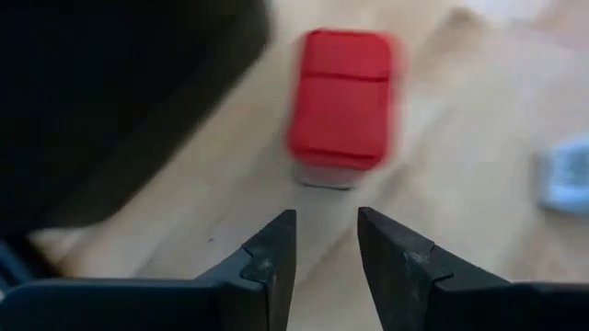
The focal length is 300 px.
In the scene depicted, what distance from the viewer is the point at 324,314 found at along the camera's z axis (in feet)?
0.653

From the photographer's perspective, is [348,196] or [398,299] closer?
[398,299]

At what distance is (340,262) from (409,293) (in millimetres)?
144

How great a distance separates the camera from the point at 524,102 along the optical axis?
0.703 ft

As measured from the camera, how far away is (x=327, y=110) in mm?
134

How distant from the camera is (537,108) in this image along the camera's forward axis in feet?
0.698

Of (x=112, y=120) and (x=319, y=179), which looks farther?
(x=319, y=179)

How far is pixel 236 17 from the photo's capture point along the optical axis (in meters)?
0.172

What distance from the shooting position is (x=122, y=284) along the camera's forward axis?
0.116ft

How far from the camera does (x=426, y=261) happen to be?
0.064 meters

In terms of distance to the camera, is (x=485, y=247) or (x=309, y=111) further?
(x=485, y=247)

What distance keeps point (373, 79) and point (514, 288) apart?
114 mm

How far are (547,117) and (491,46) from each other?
0.214ft

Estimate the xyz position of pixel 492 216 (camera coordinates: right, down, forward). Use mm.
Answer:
(135, 33, 203)

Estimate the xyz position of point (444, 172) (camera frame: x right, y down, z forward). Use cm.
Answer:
(10.5, 0.3, 21.0)

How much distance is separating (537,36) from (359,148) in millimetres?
202

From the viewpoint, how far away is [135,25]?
124 mm

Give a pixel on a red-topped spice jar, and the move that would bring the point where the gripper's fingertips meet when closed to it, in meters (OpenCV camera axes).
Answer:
(342, 96), offset (0.011, -0.052, 0.026)
